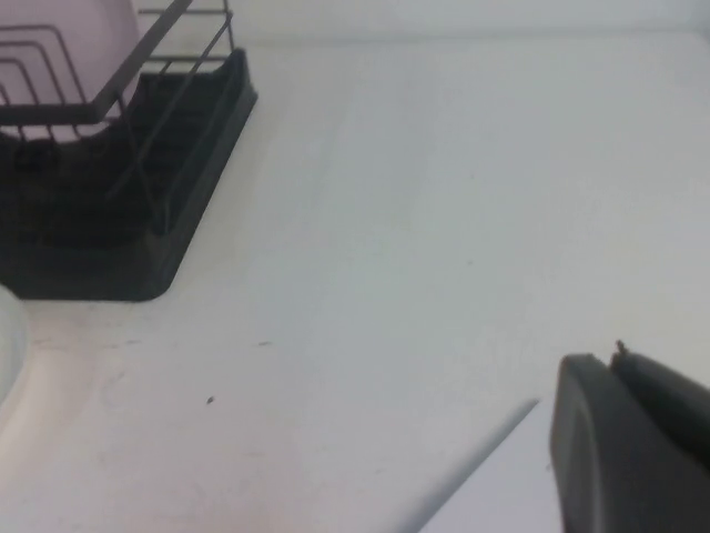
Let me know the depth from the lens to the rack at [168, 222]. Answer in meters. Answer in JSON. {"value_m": 0.446}
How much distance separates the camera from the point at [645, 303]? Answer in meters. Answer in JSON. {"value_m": 0.399}
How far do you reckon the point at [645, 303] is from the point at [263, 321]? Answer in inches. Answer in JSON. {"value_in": 9.0}
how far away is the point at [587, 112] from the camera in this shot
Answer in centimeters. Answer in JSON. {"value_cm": 58.9}
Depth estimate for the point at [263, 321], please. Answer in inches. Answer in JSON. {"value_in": 16.1}
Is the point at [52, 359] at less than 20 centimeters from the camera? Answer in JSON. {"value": false}
